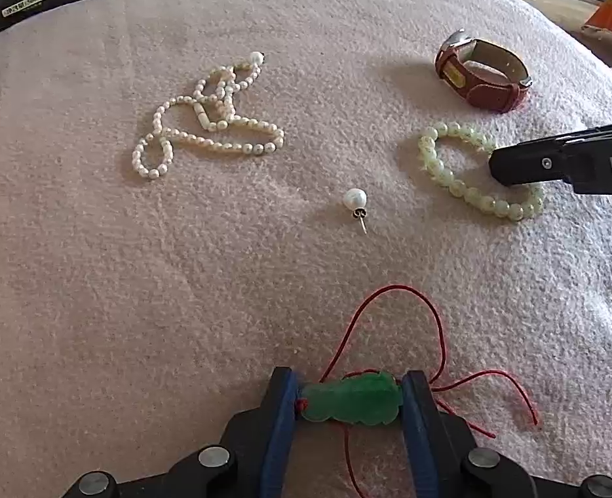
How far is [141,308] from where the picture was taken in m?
0.128

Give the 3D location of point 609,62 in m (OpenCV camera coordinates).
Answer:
(1.110, -0.740, 1.081)

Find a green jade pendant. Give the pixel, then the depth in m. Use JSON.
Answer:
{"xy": [354, 404], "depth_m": 0.110}

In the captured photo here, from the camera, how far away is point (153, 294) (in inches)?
5.16

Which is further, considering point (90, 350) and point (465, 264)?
point (465, 264)

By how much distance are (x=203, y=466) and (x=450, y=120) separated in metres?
0.192

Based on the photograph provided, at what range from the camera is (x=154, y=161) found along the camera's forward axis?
16.3cm

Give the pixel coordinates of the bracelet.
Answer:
(433, 160)

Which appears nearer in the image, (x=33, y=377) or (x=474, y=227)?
(x=33, y=377)

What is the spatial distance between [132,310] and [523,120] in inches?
8.86

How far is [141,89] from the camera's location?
189 millimetres

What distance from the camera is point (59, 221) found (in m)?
0.143

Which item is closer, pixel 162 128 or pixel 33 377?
pixel 33 377

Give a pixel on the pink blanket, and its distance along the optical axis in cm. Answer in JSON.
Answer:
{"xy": [69, 291], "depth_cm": 12.8}

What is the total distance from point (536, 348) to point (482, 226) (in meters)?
0.057

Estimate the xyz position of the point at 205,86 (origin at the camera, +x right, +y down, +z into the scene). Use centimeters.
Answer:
(-5.2, -8.3, 19.1)

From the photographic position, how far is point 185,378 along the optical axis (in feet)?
0.385

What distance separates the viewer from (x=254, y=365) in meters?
0.122

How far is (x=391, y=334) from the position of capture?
0.429 feet

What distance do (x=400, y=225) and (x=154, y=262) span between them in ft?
0.306
